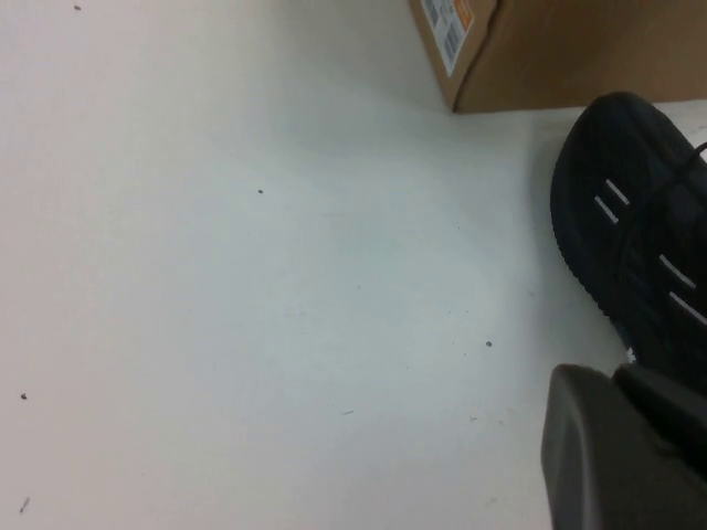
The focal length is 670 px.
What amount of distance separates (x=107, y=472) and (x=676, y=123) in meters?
0.446

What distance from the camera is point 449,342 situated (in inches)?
14.86

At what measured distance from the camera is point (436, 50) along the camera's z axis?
46.4cm

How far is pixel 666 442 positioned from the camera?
87 mm

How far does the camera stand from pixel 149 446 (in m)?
0.323

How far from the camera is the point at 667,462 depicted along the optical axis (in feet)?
0.273

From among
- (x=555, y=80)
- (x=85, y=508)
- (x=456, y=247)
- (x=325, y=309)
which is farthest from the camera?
(x=555, y=80)

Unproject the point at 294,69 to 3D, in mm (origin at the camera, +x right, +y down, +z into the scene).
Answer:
(-37, -143, 454)

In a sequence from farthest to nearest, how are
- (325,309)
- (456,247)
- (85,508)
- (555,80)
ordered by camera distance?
(555,80)
(456,247)
(325,309)
(85,508)

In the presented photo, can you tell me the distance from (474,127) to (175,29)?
21.2 centimetres

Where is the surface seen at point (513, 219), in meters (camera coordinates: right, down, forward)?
(0.104, -0.039, 0.427)

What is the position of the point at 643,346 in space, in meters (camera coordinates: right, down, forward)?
(0.163, 0.037, 0.375)

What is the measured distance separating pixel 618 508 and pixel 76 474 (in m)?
0.295

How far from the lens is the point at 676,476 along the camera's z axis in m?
0.080

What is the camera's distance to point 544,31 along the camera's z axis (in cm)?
40.4

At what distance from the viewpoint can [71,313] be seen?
347mm

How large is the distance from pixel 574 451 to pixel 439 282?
0.313 metres

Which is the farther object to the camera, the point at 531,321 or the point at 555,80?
the point at 555,80

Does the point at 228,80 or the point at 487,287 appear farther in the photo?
the point at 228,80

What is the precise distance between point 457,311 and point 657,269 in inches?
4.30

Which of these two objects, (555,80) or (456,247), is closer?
(456,247)

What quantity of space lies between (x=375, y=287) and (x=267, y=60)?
0.181 metres

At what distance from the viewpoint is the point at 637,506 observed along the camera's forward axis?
0.226 feet
